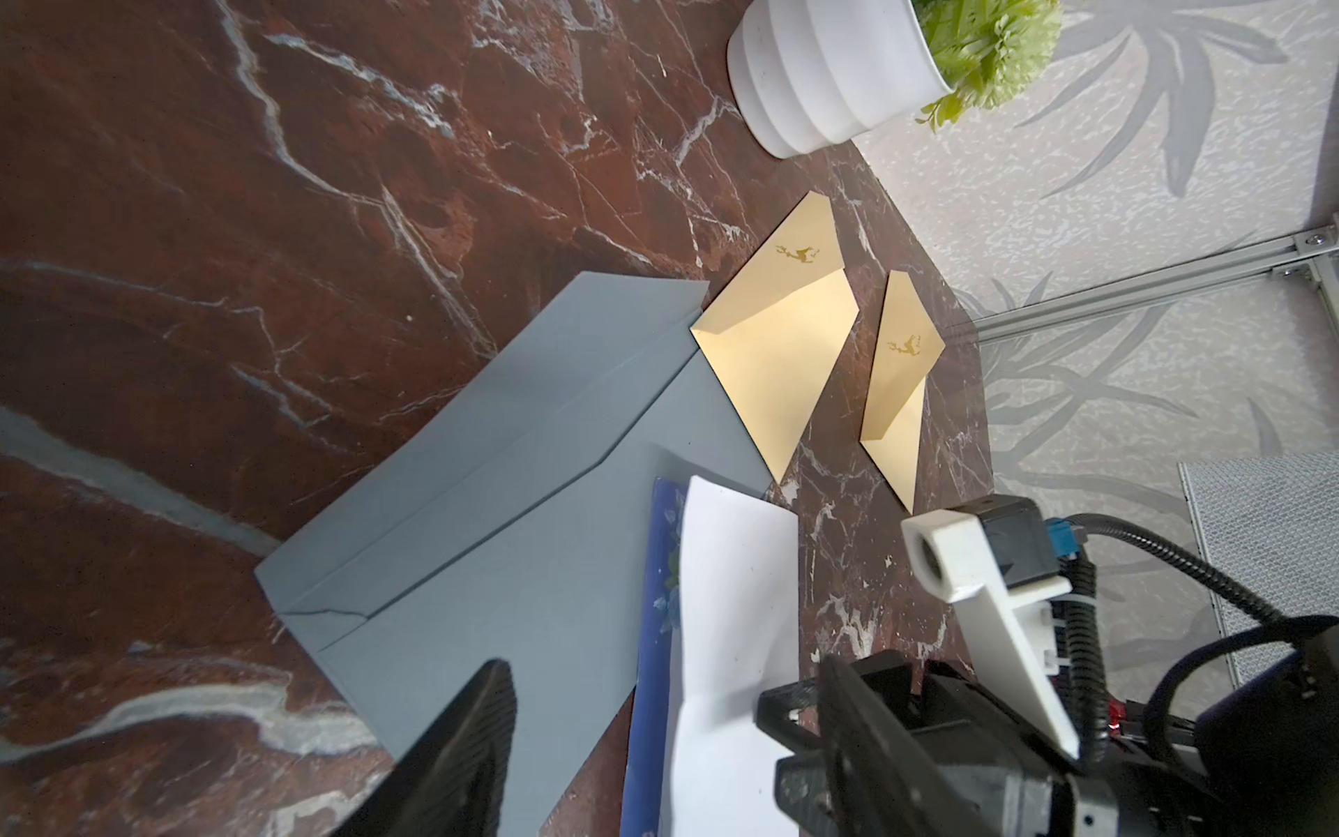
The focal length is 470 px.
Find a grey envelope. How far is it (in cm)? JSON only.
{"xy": [476, 556], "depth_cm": 16.3}
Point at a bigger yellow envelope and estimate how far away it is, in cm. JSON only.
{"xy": [774, 329], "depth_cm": 32.1}
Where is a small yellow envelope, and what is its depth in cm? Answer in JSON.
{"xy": [909, 347], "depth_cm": 44.2}
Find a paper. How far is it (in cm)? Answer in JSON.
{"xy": [741, 536], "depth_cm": 26.1}
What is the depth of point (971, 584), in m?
0.180
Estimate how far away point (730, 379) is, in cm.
27.8
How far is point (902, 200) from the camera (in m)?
0.607
